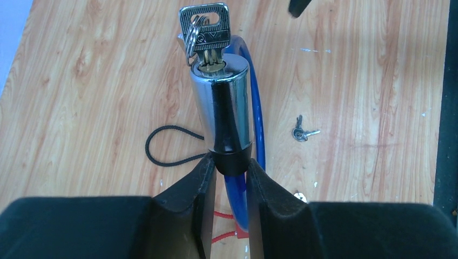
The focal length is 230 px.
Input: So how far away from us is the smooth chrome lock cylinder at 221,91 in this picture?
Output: Approximately 9.0 cm.
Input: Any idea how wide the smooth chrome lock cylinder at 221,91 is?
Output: Around 2.3 cm, I'd say.
